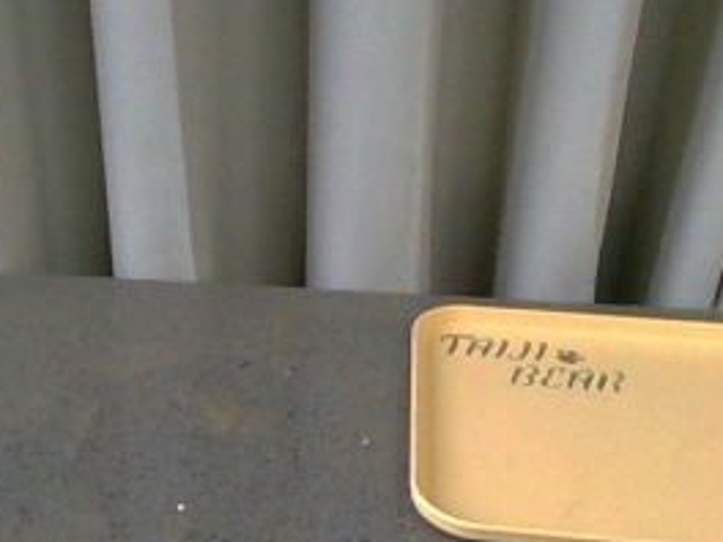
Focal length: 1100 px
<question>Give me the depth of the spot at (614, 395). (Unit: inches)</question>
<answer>24.7 in.</answer>
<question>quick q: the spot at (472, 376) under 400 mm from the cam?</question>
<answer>No.</answer>
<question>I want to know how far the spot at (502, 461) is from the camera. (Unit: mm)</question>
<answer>558 mm.</answer>
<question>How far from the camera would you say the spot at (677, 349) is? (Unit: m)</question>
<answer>0.680 m.</answer>
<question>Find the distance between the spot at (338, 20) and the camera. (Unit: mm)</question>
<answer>651 mm.</answer>
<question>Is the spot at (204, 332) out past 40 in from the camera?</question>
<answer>No.</answer>
